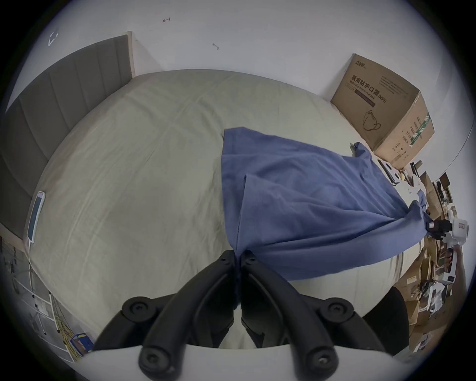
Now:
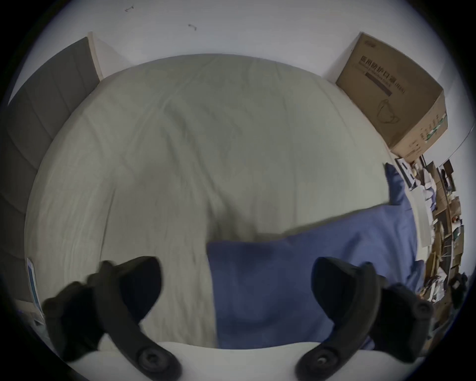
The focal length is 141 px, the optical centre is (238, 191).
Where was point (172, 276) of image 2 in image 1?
[197, 171]
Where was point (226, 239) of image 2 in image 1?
[233, 157]
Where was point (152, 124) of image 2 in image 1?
[191, 108]
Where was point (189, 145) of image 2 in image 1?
[215, 119]
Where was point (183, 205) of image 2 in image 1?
[210, 142]
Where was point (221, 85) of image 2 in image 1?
[236, 93]
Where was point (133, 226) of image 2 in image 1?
[177, 148]
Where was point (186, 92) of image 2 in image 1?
[212, 94]
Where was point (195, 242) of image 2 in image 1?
[215, 157]
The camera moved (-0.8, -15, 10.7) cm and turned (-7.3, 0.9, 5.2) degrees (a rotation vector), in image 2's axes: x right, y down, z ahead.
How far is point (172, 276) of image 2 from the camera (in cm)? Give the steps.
In image 1: (197, 171)
Lens distortion: too large to triangulate
Depth ≈ 12.4 cm
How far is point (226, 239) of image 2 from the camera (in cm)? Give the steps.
In image 1: (233, 157)
Lens distortion: small
Corrected for the turn = (233, 157) rotated by (7.3, -0.9, -5.2) degrees = (227, 138)
Disparity in y = 138 - 239 = -101 px
Pixels from centre = 138 - 191 = -53 px
Depth = (focal length · move down - pixels from centre · move ahead) / disparity = (141 · (-15) - (-53) · 10.7) / (-101) = (-2115 - (-567.1)) / (-101) = -1547.9 / (-101) = 15.3 cm
